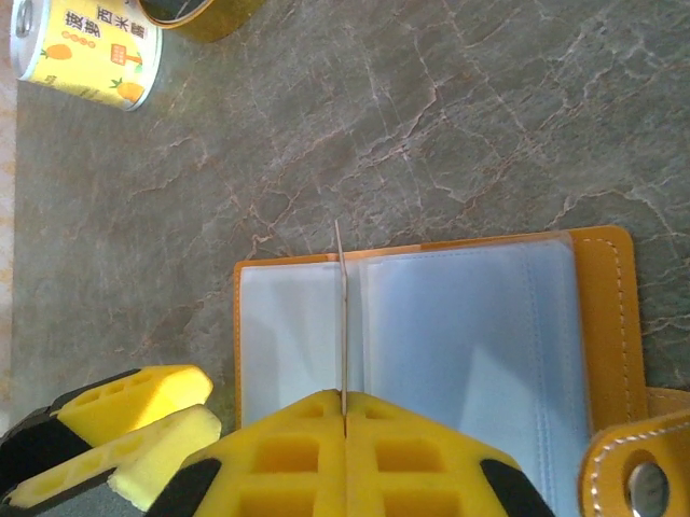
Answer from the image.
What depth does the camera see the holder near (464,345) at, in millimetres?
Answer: Somewhere near 123 millimetres.
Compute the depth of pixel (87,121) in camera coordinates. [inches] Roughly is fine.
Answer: 14 inches, roughly.
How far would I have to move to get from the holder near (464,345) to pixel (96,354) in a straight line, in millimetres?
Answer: The distance is about 302 millimetres.
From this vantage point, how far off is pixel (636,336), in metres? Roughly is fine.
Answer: It's 0.10 metres away.
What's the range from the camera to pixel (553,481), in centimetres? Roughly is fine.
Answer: Depth: 11 centimetres.
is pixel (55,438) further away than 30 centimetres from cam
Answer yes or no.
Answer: No.
